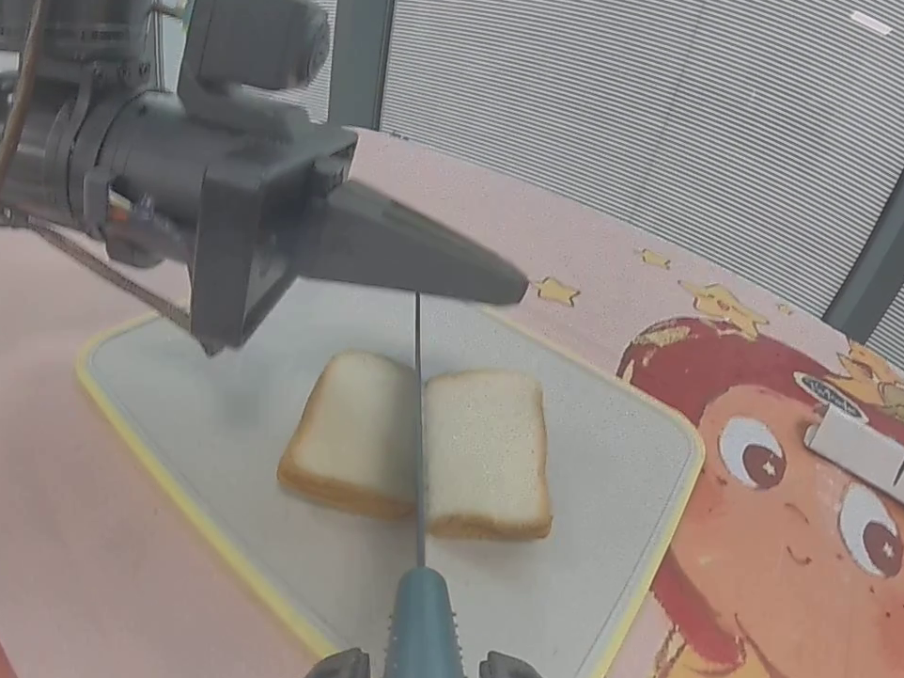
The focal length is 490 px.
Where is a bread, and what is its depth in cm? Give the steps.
Location: (488, 451)
Edge pixels: (425, 458), (547, 453)
Apparent size = √((547 − 425)² + (458 − 453)²) = 122 px
Actual size ≈ 4.7 cm
Distance from the camera = focal length × actual size ÷ apparent size = 490 × 4.7 ÷ 122 = 18.9 cm
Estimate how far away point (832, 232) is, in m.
0.861
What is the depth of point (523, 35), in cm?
105.1
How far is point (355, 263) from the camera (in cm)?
15.7
